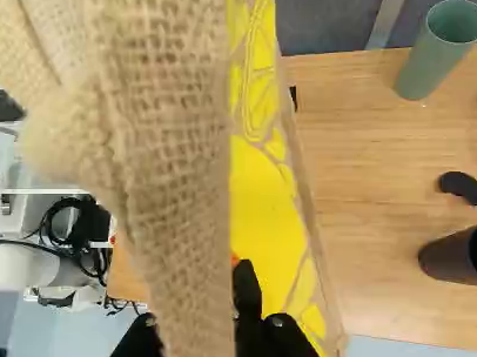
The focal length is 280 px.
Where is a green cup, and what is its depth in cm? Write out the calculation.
Position in the image: (456, 24)
Edge pixels: (419, 32), (455, 65)
Span in pixels = √((455 − 419)² + (65 − 32)²) = 49 px
Actual span ≈ 8.1 cm
Depth = focal length × actual span ÷ span in pixels = 280 × 8.1 ÷ 49 = 46.3 cm
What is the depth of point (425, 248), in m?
0.491
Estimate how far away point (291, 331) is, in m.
0.119
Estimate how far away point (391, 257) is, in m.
0.521
